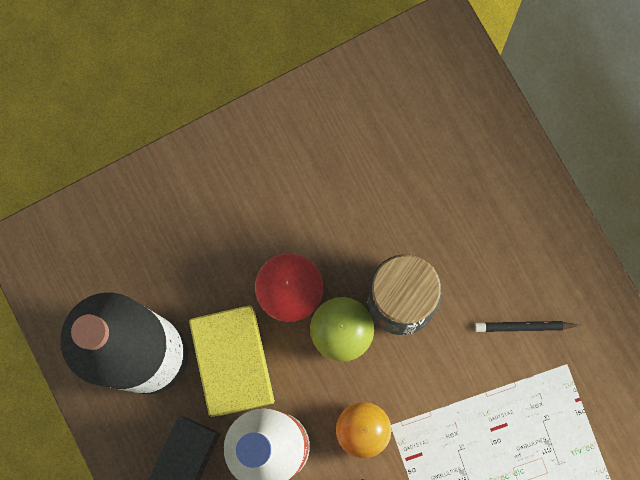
the sponge at x=231, y=361 distance from viewpoint - 4.2 feet
the spot at pixel x=83, y=126 range from camera - 6.6 feet
farther object (the bottle at x=266, y=446 | the spot at pixel x=385, y=267) - the spot at pixel x=385, y=267
the pen at x=523, y=326 depth - 4.3 feet
shallower of the spot at pixel x=146, y=328 and the spot at pixel x=344, y=449 - the spot at pixel x=146, y=328
